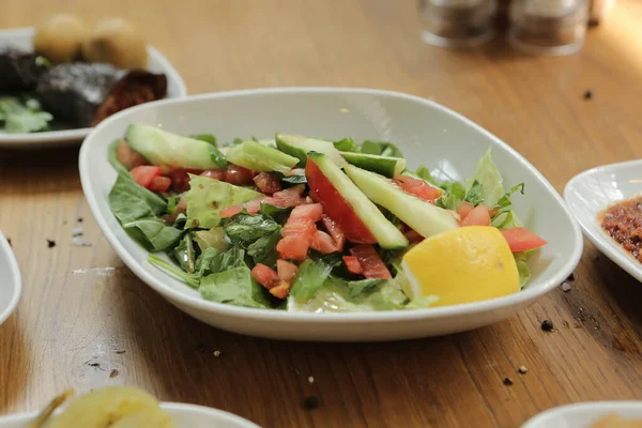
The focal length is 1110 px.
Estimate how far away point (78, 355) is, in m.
0.513
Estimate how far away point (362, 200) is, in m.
0.517
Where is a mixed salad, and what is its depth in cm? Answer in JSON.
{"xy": [295, 217], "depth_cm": 51.9}
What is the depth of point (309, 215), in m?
0.519
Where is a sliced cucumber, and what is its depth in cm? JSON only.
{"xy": [402, 203], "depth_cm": 51.7}
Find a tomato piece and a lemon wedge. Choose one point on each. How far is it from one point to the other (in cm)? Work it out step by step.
Tomato piece: pixel (336, 205), depth ≈ 52.0 cm
Lemon wedge: pixel (460, 266), depth ≈ 47.9 cm
Gap across the image ≈ 5.9 cm
Depth gap = 52.0 − 47.9 = 4.1 cm
Straight-line distance = √(gap across the image² + depth gap²) = √(5.9² + 4.1²) = 7.2 cm
